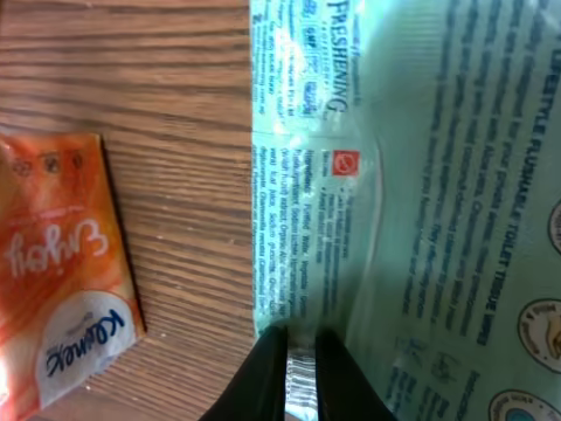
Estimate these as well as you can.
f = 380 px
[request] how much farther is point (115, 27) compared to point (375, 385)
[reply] 0.03m
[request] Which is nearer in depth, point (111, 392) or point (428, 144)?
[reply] point (428, 144)
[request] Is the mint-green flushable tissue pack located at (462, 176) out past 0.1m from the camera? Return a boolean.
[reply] false
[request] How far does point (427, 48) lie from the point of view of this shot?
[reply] 0.06m
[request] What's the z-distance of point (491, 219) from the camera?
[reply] 0.06m
